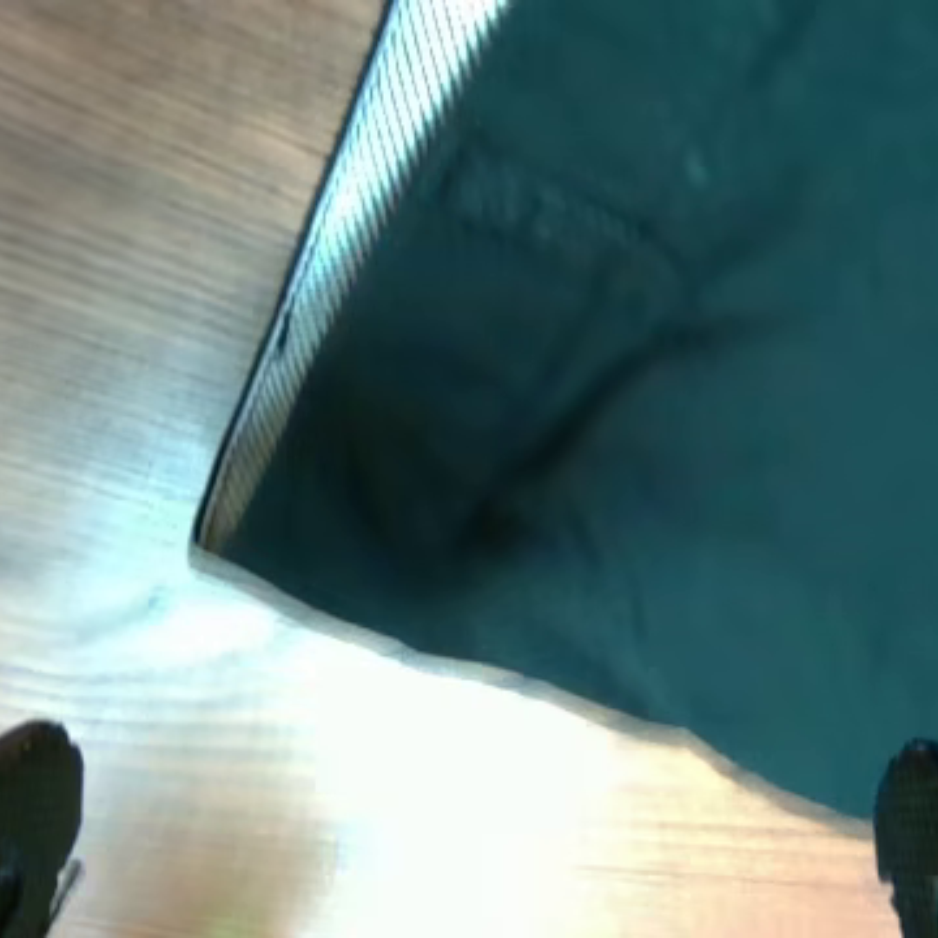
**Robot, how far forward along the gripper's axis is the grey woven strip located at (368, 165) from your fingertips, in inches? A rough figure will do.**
4 inches

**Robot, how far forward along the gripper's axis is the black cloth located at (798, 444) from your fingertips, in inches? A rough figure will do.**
4 inches

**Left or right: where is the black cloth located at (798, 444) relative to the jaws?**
right

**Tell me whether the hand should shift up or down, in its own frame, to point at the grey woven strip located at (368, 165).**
up

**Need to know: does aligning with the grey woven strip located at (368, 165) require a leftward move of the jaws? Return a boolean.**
true

